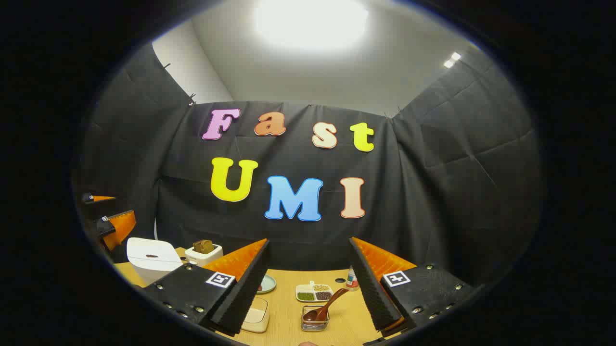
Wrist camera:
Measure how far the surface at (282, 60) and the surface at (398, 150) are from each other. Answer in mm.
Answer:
2127 millimetres
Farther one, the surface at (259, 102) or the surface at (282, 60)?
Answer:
The surface at (282, 60)
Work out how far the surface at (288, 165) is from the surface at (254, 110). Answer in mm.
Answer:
643 millimetres
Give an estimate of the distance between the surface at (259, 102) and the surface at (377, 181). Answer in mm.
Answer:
1225 millimetres
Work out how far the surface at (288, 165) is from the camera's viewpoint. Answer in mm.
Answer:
1032 millimetres
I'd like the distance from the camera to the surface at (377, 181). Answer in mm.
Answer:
1040 millimetres
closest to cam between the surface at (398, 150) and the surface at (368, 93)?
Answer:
The surface at (398, 150)
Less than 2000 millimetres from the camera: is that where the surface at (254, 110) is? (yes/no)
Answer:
Yes
